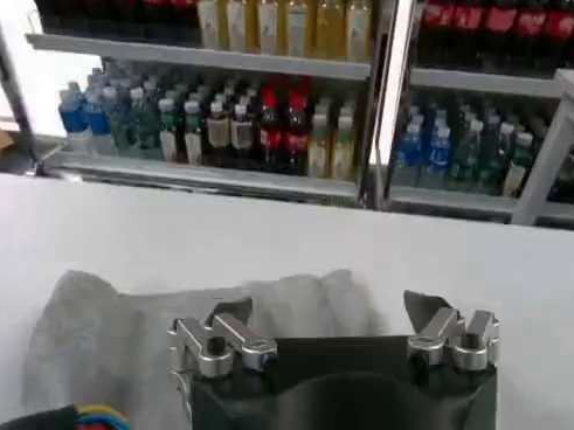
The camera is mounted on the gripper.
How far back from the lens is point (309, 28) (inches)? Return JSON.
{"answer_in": 37.3}

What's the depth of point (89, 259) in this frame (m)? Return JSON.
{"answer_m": 0.261}

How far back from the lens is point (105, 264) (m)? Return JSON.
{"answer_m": 0.257}

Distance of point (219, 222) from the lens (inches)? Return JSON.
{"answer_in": 11.6}

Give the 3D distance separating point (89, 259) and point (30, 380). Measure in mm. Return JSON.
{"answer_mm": 89}

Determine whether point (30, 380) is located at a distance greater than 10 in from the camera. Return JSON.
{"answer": false}

